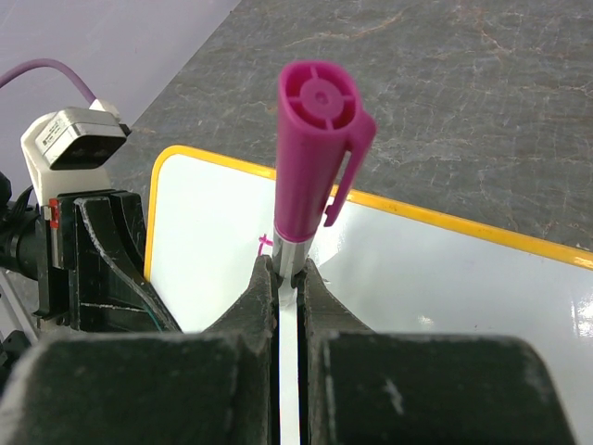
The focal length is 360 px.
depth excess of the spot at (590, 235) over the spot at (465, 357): 0.256 meters
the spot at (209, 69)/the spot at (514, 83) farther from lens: the spot at (209, 69)
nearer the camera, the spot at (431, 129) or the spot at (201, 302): the spot at (201, 302)
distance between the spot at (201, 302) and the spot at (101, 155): 0.131 meters
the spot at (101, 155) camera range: 0.262 meters
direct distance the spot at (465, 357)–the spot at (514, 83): 0.437 meters
